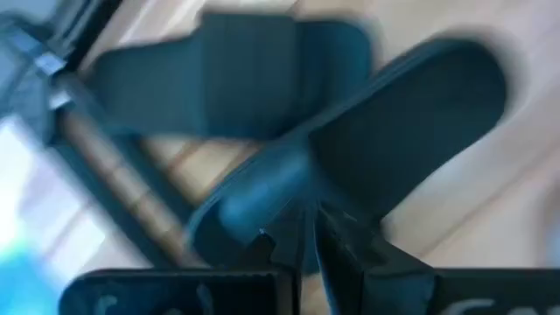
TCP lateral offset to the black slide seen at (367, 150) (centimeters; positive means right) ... 4.5
